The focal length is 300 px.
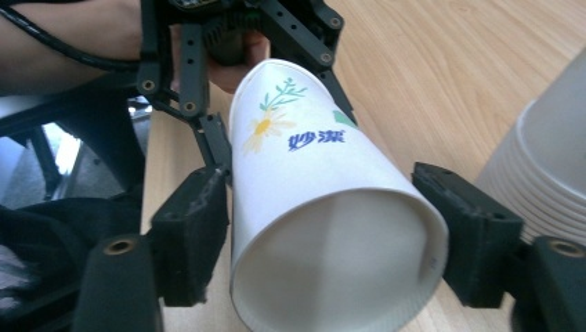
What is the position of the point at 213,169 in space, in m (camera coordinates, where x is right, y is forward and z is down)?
(-0.024, 0.090, 0.001)

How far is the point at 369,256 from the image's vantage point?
77 mm

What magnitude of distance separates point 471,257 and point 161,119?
0.338 metres

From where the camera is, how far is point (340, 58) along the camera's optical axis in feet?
1.149

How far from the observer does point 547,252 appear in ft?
0.200

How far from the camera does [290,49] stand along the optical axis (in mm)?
159

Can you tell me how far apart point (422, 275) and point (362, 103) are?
0.248 m

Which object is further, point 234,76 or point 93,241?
point 93,241

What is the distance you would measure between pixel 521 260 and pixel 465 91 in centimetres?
27.3

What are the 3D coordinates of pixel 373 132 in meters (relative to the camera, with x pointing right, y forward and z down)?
(0.076, 0.282, -0.031)

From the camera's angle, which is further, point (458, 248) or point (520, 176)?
point (520, 176)

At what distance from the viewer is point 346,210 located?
0.073 m

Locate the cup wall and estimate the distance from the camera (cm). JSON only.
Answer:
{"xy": [311, 187], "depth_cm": 6.3}

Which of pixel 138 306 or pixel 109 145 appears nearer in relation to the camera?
pixel 138 306

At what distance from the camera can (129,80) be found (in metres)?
0.384

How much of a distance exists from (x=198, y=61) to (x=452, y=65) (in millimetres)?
279

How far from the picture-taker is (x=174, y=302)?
0.226 ft

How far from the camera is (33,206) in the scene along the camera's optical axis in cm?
34.6
